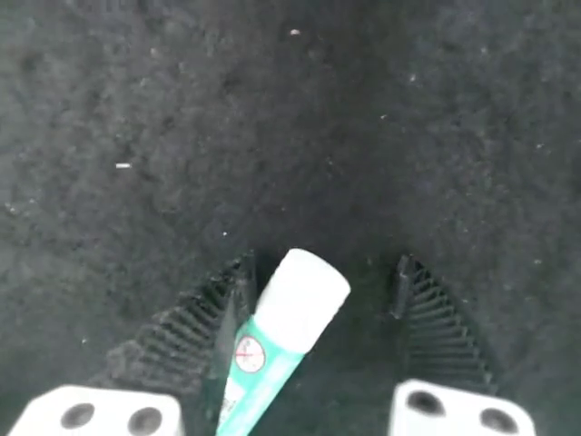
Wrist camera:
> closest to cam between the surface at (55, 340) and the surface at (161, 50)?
The surface at (161, 50).
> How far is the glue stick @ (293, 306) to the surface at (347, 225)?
2.9 centimeters.
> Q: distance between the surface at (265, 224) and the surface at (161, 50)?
5.6 centimeters.
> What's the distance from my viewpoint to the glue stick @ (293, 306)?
12.2 centimeters.
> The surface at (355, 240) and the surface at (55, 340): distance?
10.5 centimeters.
